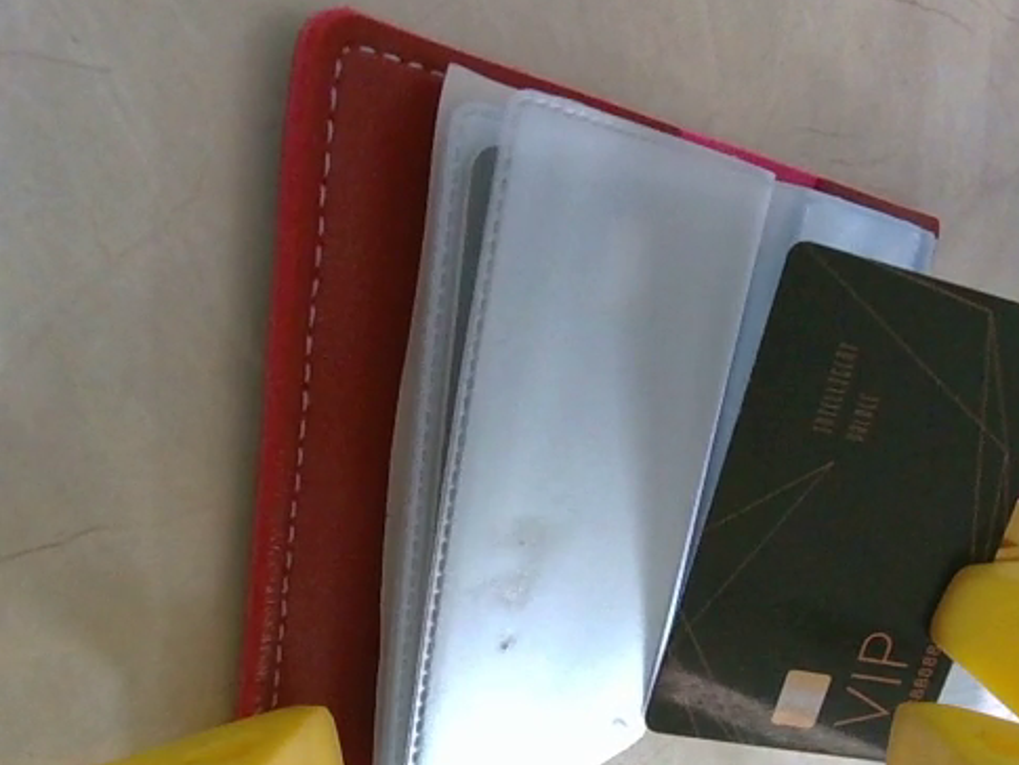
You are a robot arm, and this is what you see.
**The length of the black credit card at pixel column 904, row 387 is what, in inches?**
3.3

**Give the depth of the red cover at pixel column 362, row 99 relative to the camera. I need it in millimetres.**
80

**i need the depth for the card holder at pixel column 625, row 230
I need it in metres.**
0.102

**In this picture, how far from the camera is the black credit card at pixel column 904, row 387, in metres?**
0.131

